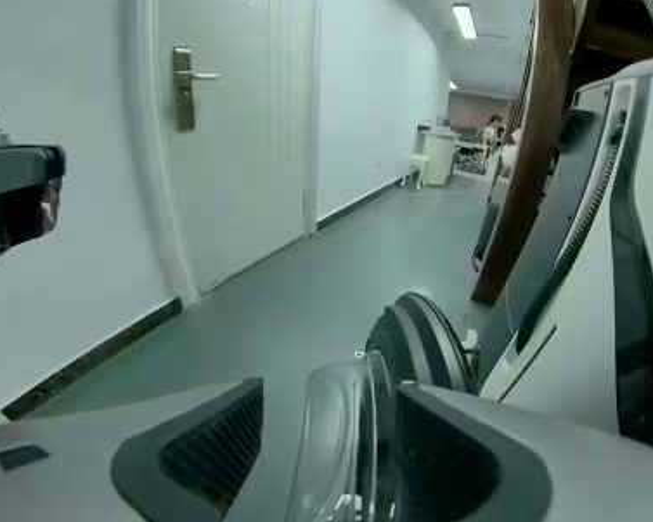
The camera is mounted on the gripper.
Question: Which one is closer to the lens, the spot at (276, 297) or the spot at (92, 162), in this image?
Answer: spot at (92, 162)

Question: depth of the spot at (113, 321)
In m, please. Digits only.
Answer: 0.9

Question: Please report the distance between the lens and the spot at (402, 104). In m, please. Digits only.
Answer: 2.7

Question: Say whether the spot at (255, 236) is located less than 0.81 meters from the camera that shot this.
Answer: nope

